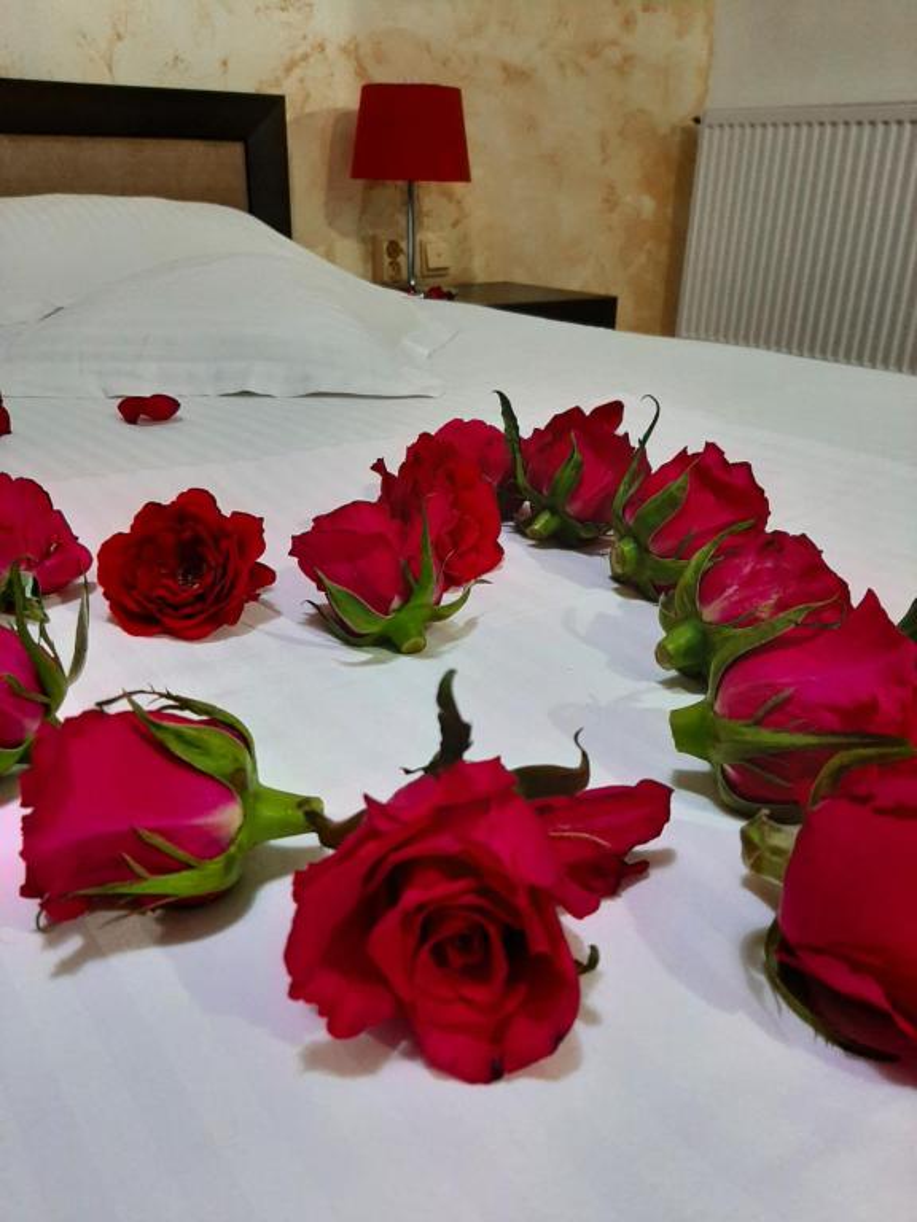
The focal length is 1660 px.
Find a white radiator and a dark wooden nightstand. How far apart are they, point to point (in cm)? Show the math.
White radiator: at (806, 234), depth ≈ 355.2 cm
Dark wooden nightstand: at (542, 301), depth ≈ 324.6 cm
Difference across the image ≈ 61.5 cm
Depth difference = 355.2 − 324.6 = 30.6 cm
Total distance = √(difference across the image² + depth difference²) = √(61.5² + 30.6²) = 68.7 cm
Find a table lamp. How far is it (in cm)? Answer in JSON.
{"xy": [411, 142], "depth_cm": 300.5}
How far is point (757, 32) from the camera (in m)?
3.583
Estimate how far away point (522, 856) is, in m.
1.041
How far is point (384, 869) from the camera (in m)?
1.039
